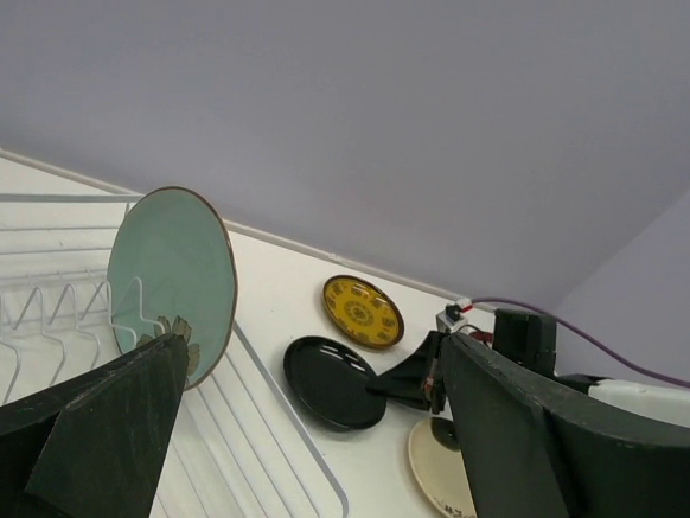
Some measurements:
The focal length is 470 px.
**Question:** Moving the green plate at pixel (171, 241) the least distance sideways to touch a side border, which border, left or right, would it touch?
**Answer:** left

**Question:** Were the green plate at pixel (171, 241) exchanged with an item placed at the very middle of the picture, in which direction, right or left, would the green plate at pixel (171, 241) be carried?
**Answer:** right

